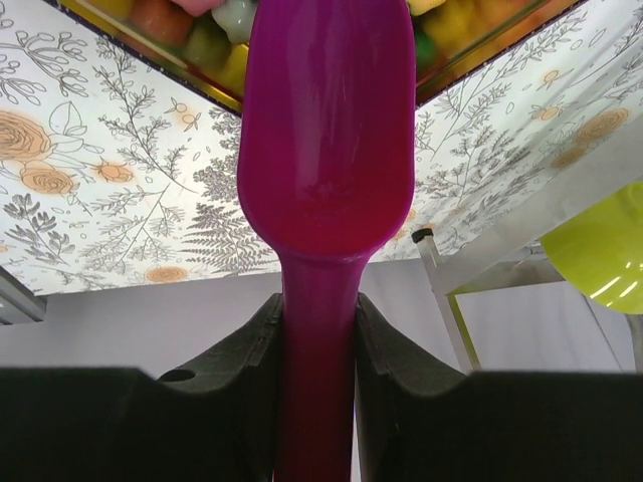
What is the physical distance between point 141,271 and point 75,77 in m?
0.236

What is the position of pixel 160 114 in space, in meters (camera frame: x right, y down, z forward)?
(-0.087, -0.070, 0.211)

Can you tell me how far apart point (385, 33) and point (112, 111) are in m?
0.162

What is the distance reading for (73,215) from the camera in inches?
10.91

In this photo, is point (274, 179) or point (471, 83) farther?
point (471, 83)

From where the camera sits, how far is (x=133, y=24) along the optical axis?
119 mm

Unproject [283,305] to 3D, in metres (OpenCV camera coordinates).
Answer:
(-0.011, 0.017, 0.114)

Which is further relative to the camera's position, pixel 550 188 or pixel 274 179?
pixel 550 188

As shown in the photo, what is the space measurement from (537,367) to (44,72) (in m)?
0.618

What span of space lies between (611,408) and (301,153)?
3.35 inches

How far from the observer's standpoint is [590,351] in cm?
58.3

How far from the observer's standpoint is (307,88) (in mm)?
99

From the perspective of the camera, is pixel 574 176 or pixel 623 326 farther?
pixel 623 326

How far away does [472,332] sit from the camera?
0.544 meters

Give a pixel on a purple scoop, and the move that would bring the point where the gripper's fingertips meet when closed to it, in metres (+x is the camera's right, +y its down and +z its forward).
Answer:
(327, 132), offset (0.003, -0.048, -0.048)

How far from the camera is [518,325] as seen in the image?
0.569 metres

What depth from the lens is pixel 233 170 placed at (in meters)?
0.269

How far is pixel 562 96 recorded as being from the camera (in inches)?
10.52
